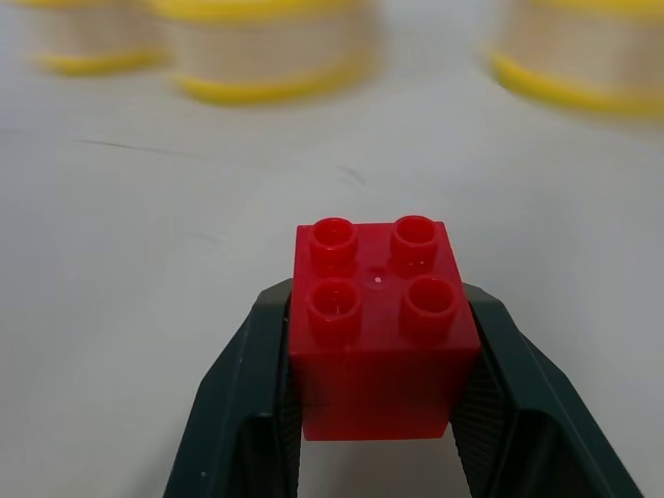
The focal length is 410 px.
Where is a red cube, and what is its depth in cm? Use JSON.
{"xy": [384, 342], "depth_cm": 6.4}
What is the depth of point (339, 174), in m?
0.186
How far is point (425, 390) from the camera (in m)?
0.070
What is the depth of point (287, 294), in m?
0.078
